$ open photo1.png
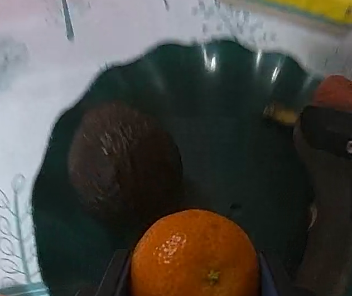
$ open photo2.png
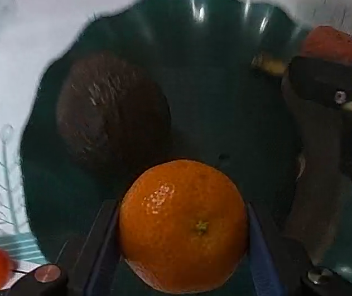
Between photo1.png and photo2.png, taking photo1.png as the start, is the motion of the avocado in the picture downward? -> no
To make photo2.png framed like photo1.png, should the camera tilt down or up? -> up
